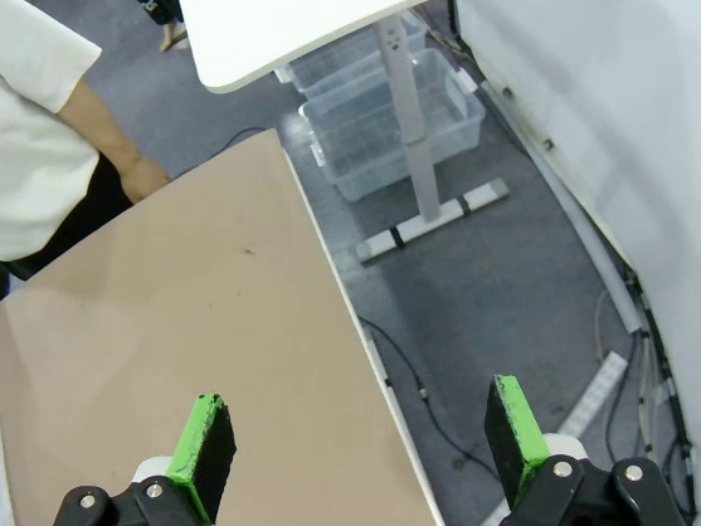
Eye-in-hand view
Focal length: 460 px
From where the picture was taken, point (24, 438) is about 0.418 meters away.
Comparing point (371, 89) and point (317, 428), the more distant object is point (371, 89).
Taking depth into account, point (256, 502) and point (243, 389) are 0.098 meters apart.
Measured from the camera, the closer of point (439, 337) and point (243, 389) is point (243, 389).
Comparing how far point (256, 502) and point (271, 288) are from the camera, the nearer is point (256, 502).
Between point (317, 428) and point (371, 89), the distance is 1.263 meters.
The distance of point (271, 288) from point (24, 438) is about 0.367 meters.
